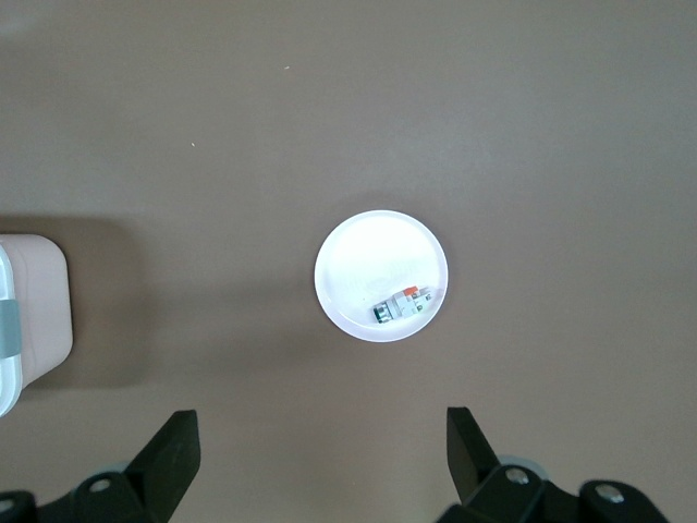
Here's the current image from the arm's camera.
Prompt: Estimate the distance between the camera and the surface at (266, 298).
Response: Roughly 24.1 in

Prompt: Looking at this photo, what's the depth of the surface at (241, 31)?
Response: Roughly 22.3 in

Prompt: Estimate how far from the lens the surface at (373, 29) is.
Response: Roughly 22.1 in

Prompt: From the surface at (266, 298), how far is the surface at (622, 133)?
Response: Roughly 21.4 in

Prompt: Estimate the camera's range to the surface at (555, 195).
Response: Roughly 22.9 in

Prompt: Need depth of the surface at (622, 133) from the camera.
Response: Roughly 22.4 in

